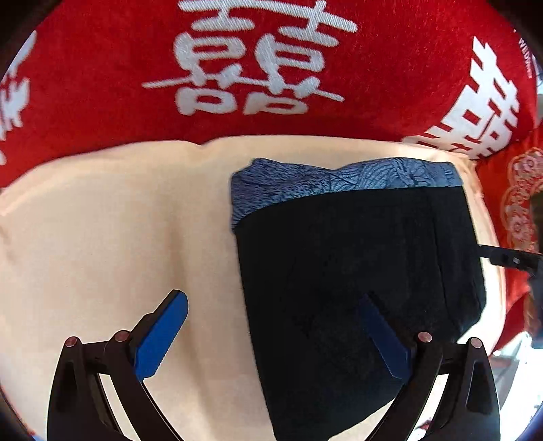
Looking through the camera, the blue patterned waistband at x=339, y=179 is about 13.0 centimeters away.
Out of the black pants at x=356, y=271 and the cream cushion at x=118, y=237, the one further from the camera is the cream cushion.
The segment joining the cream cushion at x=118, y=237 and the black pants at x=356, y=271 has a length of 21.1 centimeters.
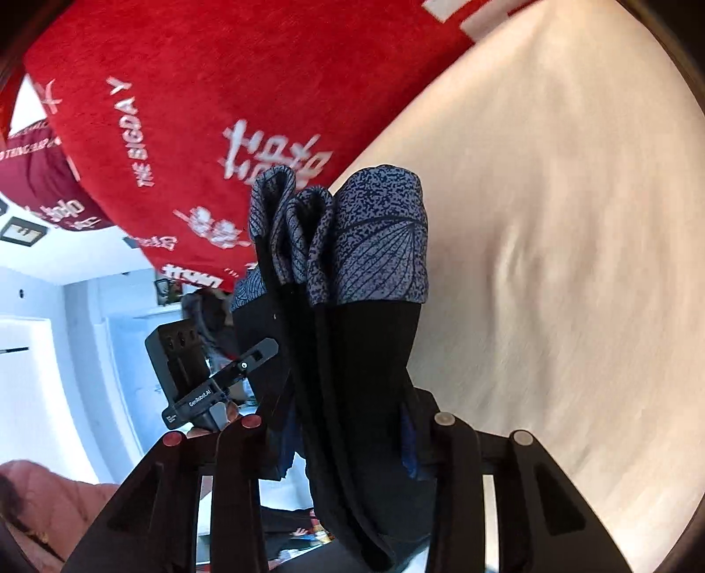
Looking through the camera, the pants at x=353, y=375 is about 9.1 centimeters away.
Out of the cream sheet at x=551, y=265 and the waistband at x=379, y=238, the one further from the camera is the cream sheet.
The segment joining the surface at x=170, y=107 and the surface at x=244, y=97 has a length of 10.5 centimeters.
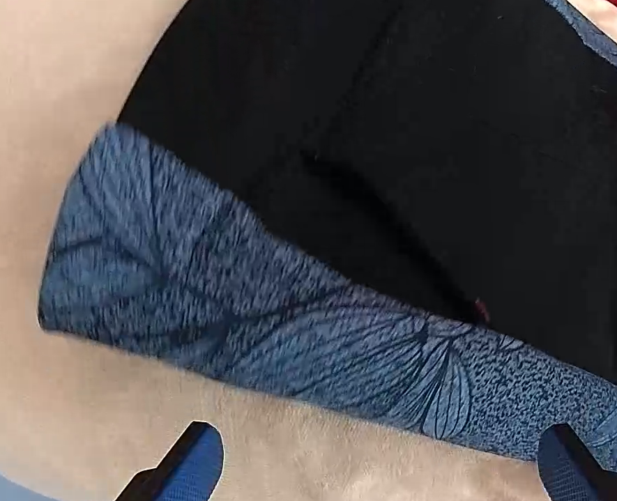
Looking through the camera, the surface at x=157, y=499 is about 7.5 centimeters away.
Out of the surface at x=471, y=472 and the surface at x=574, y=21, the one further from the camera is the surface at x=574, y=21.
The segment joining the surface at x=562, y=104 and the surface at x=505, y=87 has a length of 4.9 centimeters.
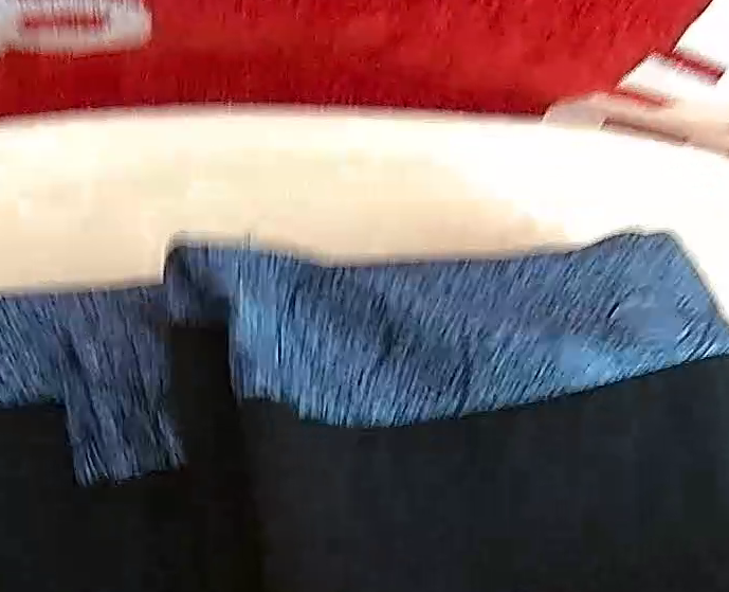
Looking through the camera, the blue patterned waistband at x=452, y=343 is about 18.2 centimeters away.
Out of the surface at x=460, y=28 and the surface at x=215, y=406, the one further from the camera is the surface at x=460, y=28.
The segment joining the surface at x=460, y=28 and the blue patterned waistband at x=452, y=343 has a length of 12.9 centimeters.
